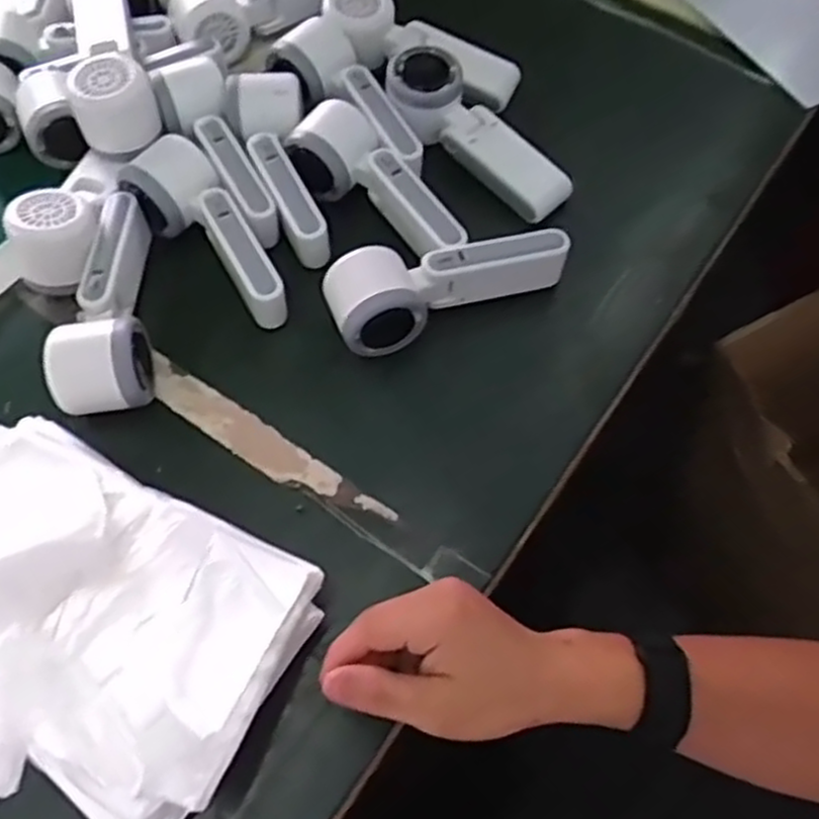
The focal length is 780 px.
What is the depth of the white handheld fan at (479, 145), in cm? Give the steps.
Opposite edges: (394, 54), (548, 215)
Real span ≈ 16.9 cm
Span in pixels = √((548 - 394)² + (215 - 54)²) = 223 px
Distance from the camera = focal length · real span / span in pixels = 780 · 16.9 / 223 = 59.1 cm
